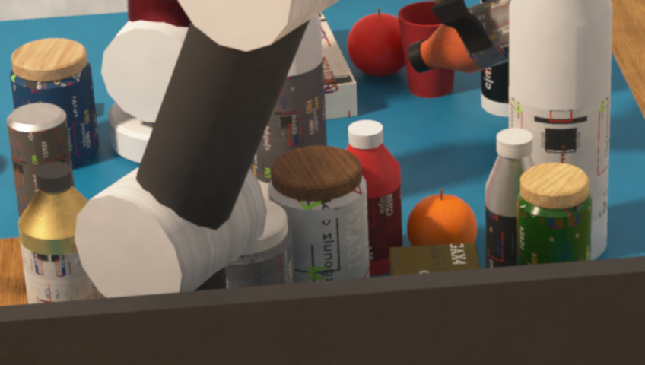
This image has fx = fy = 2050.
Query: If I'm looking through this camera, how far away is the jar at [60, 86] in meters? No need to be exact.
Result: 2.0
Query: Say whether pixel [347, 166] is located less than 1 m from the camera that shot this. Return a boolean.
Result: False
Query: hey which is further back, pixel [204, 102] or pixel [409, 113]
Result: pixel [409, 113]
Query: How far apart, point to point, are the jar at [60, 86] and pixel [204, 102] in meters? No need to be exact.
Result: 0.6
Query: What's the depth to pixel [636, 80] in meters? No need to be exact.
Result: 3.8
